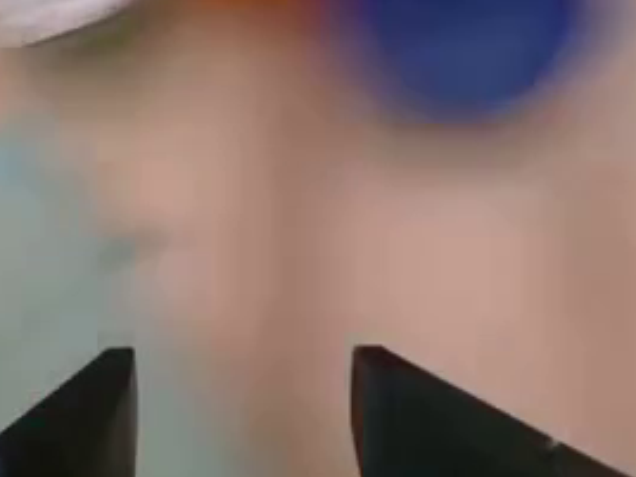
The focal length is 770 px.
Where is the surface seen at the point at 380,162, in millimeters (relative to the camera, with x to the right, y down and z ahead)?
(28, -36, 383)

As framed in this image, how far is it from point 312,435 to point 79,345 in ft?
0.392

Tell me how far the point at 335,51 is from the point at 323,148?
2.11 inches

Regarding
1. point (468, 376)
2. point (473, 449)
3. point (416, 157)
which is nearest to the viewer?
point (473, 449)

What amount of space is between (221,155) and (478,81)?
0.127 metres

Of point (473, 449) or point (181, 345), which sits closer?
point (473, 449)

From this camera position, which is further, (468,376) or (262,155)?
(262,155)

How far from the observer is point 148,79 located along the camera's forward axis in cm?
40.3

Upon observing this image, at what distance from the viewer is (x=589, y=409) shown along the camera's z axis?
1.135 ft

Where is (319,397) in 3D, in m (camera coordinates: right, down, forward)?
(-0.001, 0.072, 0.352)

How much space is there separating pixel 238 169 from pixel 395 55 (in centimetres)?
9.4

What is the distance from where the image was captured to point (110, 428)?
7.9 cm

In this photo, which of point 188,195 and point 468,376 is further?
point 188,195

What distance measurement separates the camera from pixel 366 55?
1.297 feet

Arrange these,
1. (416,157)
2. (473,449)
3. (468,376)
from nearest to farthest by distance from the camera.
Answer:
1. (473,449)
2. (468,376)
3. (416,157)

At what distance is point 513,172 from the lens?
0.378 m

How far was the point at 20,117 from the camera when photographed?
0.401 meters

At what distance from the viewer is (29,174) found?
39.1 cm

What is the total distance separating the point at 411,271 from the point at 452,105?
0.084 m

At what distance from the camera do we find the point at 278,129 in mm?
391

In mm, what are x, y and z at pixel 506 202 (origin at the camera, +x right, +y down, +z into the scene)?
(84, -16, 374)

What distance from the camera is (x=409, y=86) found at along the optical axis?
38.9cm
